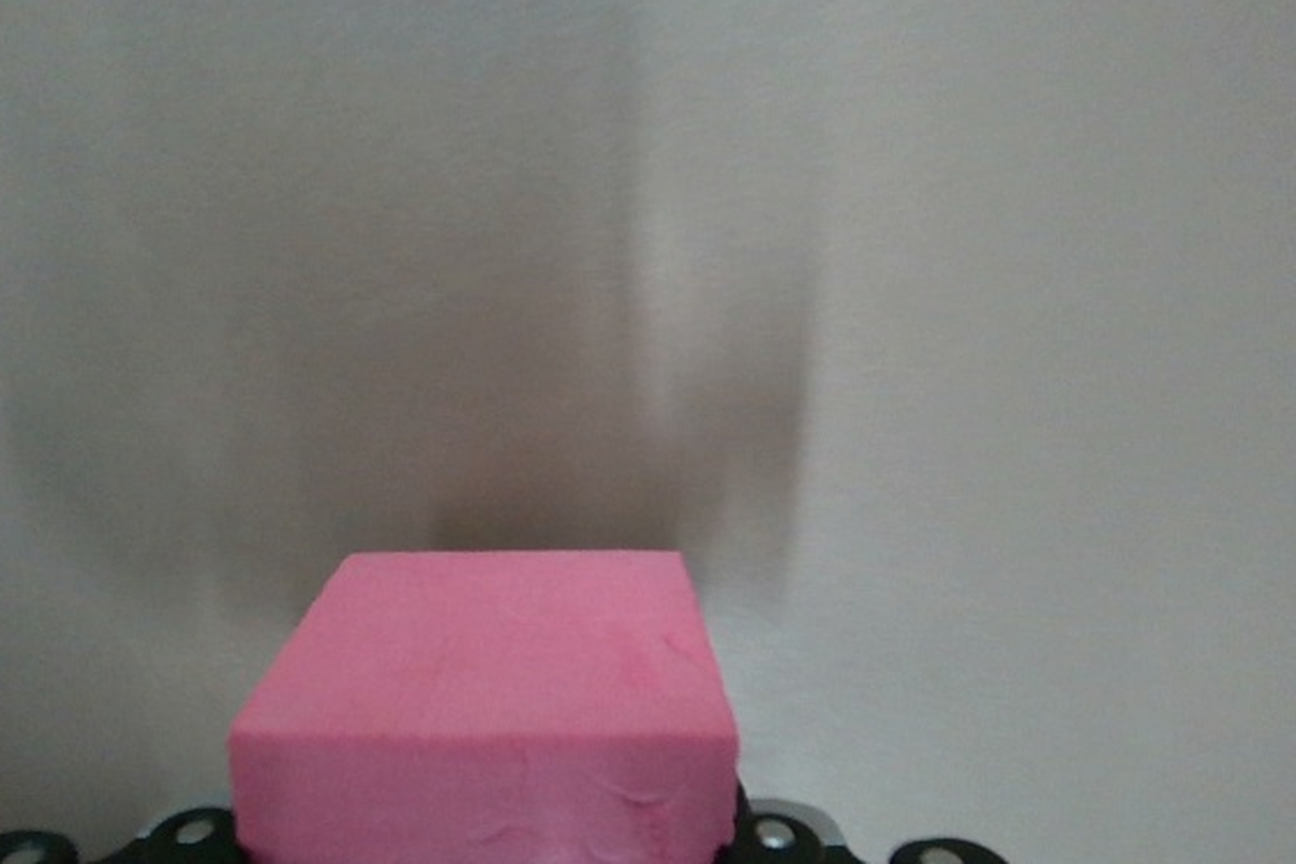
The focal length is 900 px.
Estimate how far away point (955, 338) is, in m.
0.160
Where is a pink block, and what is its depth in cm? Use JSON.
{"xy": [481, 754], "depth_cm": 10.3}
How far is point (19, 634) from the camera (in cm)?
17.0
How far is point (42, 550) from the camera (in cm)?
16.6
